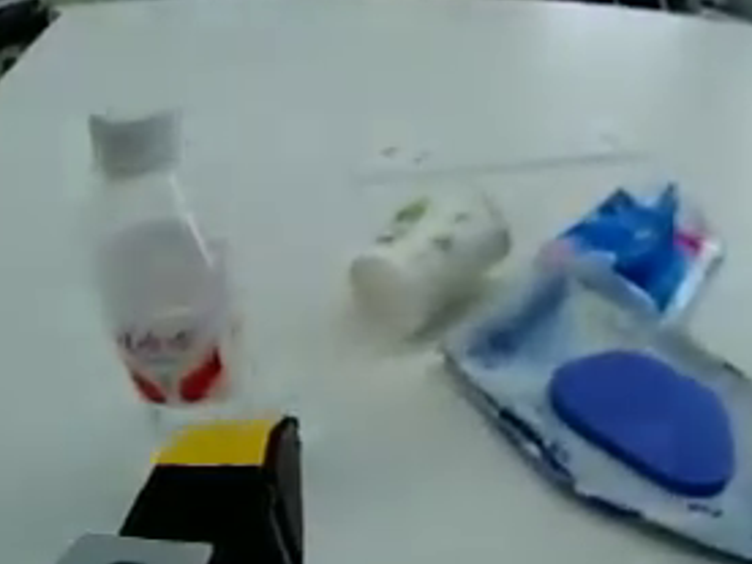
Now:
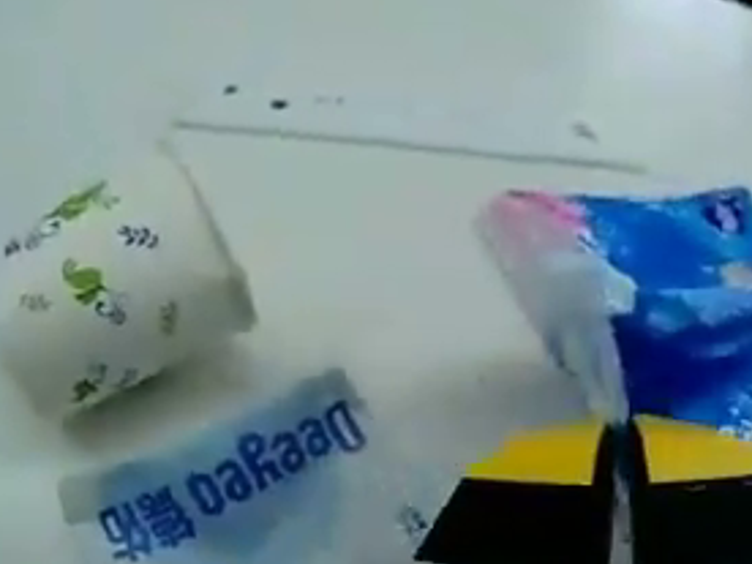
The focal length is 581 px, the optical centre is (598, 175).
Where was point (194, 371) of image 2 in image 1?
[470, 294]
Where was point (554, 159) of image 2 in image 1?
[594, 159]
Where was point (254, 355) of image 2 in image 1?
[495, 281]
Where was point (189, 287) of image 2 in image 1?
[489, 237]
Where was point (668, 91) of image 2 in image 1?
[645, 101]
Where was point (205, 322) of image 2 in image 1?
[494, 254]
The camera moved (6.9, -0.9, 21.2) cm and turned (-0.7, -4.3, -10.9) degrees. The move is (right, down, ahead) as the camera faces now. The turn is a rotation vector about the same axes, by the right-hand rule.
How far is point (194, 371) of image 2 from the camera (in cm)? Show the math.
Match in image 1: (470, 294)
Lens distortion: too large to triangulate
Estimated depth ≈ 15.2 cm
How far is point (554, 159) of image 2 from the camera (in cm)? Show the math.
Match in image 1: (594, 159)
Lens distortion: small
With the camera's turn undone = (594, 159) rotated by (0.7, 4.3, 10.9) degrees = (641, 156)
Parallax in x = 641 - 554 = 87 px
Pixels from centre = 641 - 598 = 43 px
Depth = (focal length · move right - pixels from centre · move ahead) / parallax = (581 · 6.9 - 43 · 21.2) / 87 = (4008.9 - 911.6) / 87 = 3097.3 / 87 = 35.6 cm
